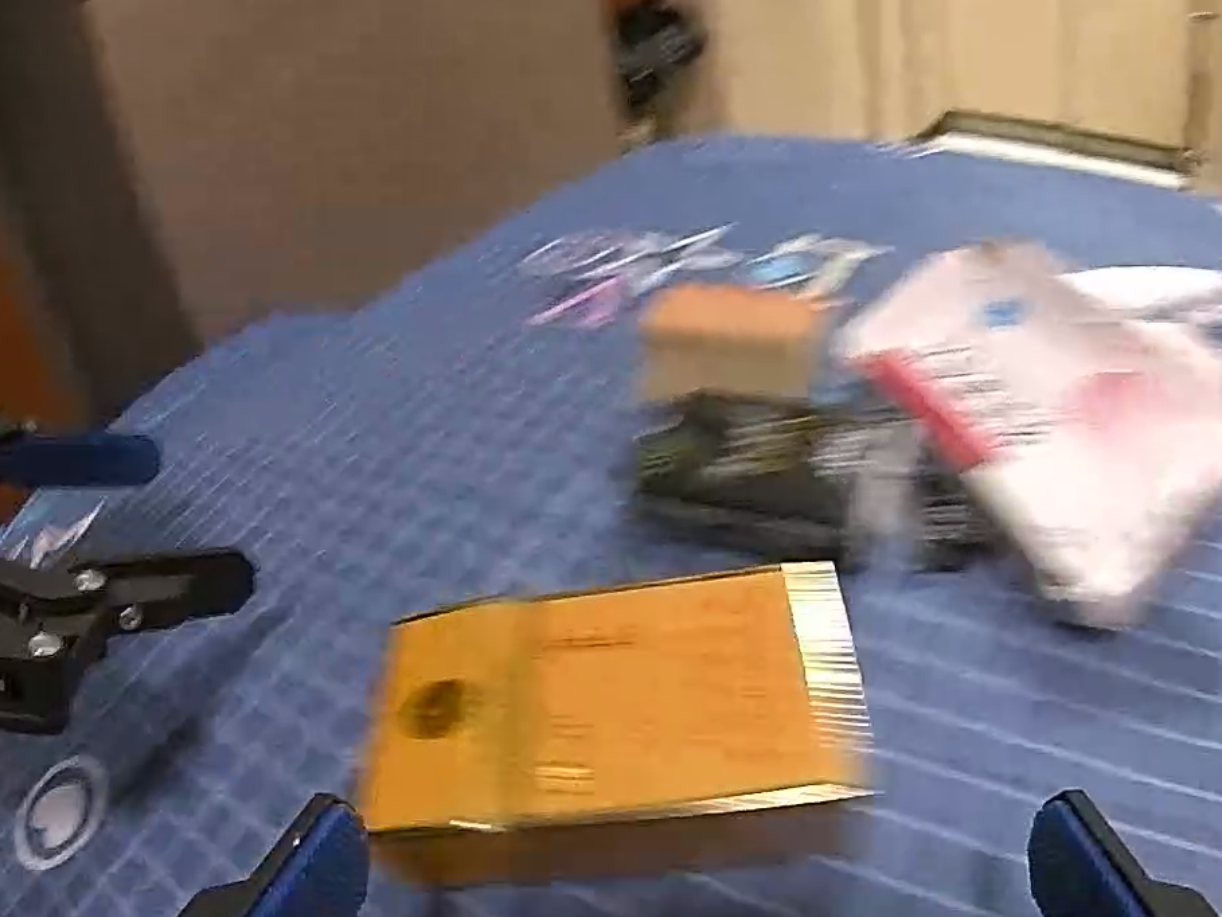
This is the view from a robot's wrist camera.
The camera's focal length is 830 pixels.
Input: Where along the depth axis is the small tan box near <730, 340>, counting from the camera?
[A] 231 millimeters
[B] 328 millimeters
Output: [A]
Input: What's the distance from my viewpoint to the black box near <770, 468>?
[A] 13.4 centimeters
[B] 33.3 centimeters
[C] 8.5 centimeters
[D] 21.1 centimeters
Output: [D]
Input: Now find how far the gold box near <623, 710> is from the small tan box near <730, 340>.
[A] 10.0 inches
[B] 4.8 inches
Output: [B]
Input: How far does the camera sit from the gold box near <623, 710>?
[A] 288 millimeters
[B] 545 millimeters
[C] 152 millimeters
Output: [C]
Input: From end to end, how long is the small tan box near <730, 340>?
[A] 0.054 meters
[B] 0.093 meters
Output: [A]
